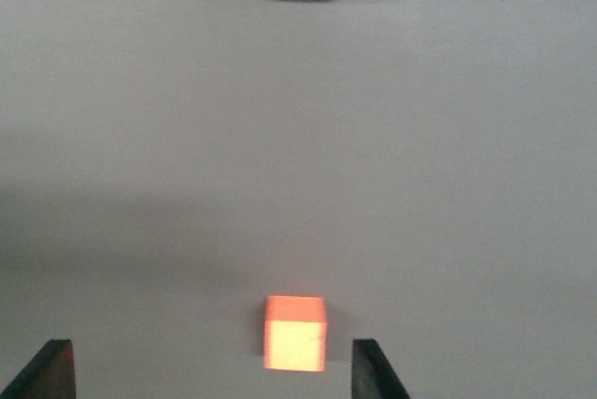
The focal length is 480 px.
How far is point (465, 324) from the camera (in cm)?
57.2
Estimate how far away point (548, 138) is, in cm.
50.9
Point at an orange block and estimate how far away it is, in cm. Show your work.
Pixel: (296, 324)
Edges: (295, 297), (295, 370)
Size in the image = 370 - 297 = 73 px
Actual size ≈ 8.2 cm
Depth = focal length · actual size / size in the image = 480 · 8.2 / 73 = 53.9 cm
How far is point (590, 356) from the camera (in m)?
0.566
